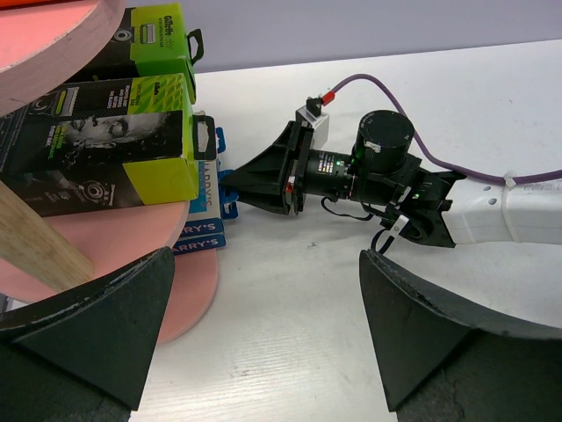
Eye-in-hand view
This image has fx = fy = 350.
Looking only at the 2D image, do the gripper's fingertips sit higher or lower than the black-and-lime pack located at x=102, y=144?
Lower
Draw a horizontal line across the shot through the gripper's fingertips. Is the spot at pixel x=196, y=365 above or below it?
Below
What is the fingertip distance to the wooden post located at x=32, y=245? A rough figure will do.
Approximately 0.14 meters
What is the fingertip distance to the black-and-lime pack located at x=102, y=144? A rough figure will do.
Approximately 0.17 meters
